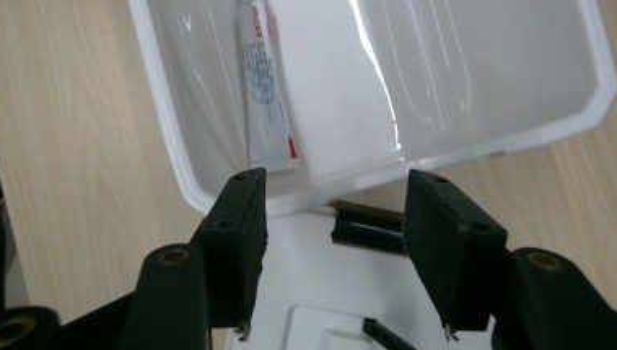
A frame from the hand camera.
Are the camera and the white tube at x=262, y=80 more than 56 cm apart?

no

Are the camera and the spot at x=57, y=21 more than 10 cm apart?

yes

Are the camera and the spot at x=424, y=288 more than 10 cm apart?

yes

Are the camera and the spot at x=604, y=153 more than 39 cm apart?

no

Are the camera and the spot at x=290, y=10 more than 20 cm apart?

yes

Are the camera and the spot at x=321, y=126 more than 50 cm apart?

no

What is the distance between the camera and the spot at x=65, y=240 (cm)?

The image puts the spot at x=65, y=240 at a depth of 25.4 cm.

